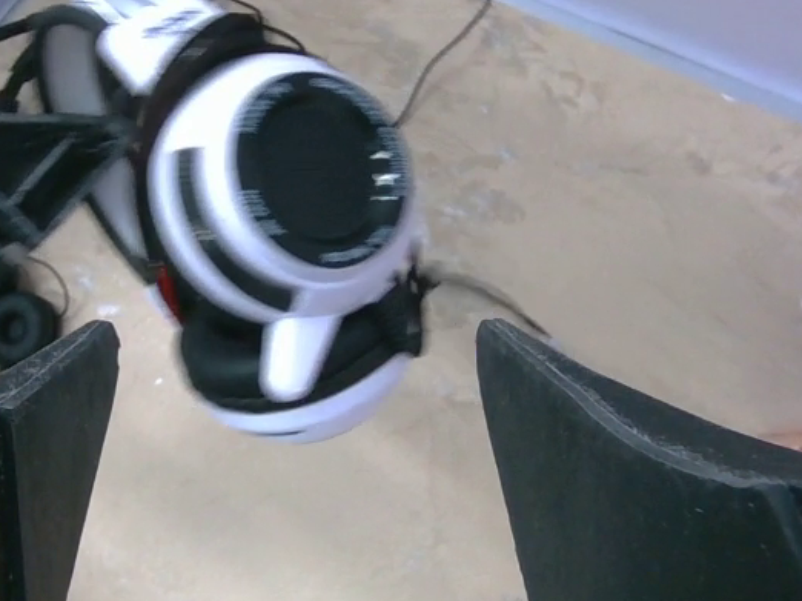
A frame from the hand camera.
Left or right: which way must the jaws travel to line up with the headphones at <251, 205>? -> left
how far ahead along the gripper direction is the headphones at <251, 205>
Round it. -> 2 in
